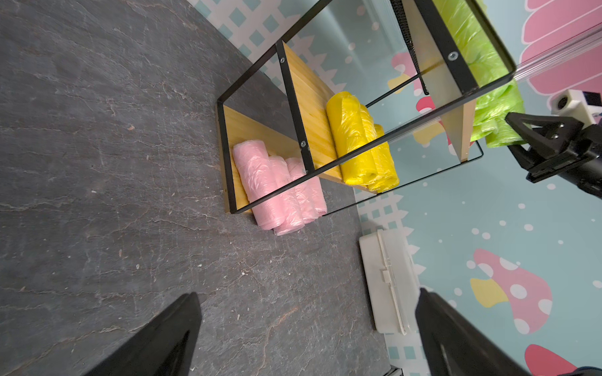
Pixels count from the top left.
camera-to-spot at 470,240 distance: 666 millimeters.
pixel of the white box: 386,282
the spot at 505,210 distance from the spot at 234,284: 755 millimeters.
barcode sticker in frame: No.
